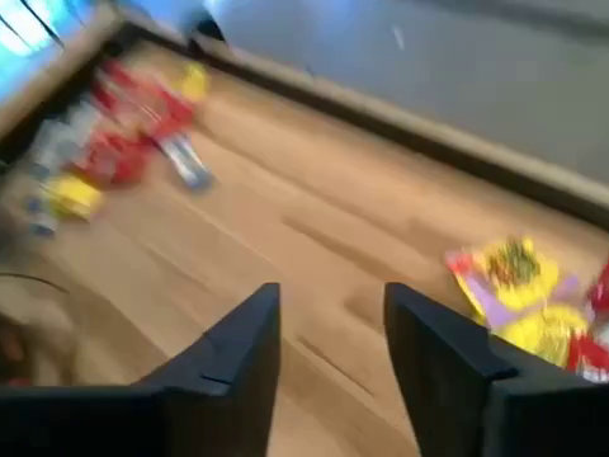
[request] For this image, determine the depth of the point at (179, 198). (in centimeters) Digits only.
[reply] 49.6
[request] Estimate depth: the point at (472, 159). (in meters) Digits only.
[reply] 0.419
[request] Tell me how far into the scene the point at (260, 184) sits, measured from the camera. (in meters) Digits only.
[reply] 0.478
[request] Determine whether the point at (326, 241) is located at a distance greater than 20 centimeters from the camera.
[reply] Yes
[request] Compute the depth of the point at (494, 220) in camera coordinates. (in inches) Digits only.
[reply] 15.5
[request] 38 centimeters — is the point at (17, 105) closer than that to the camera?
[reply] No
